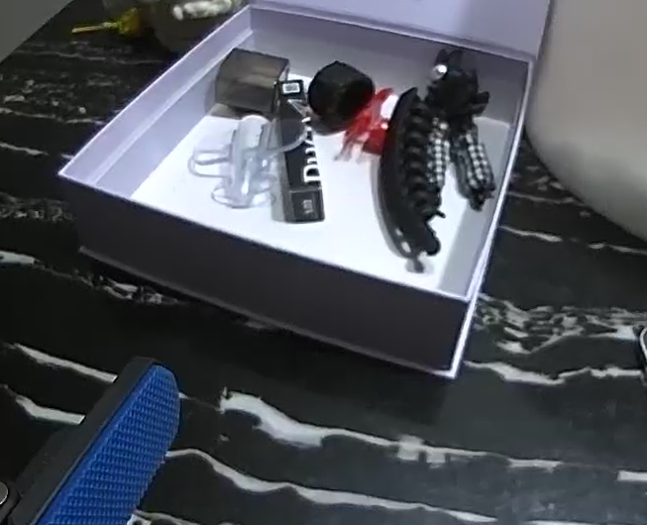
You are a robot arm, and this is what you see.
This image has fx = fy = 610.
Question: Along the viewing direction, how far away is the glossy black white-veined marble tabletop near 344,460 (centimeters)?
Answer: 26.3 cm

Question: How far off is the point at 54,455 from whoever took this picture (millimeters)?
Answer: 89 mm

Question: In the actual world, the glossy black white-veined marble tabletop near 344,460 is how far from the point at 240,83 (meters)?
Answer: 0.261 m

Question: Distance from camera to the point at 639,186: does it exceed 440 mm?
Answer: no

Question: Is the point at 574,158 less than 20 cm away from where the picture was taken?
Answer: no

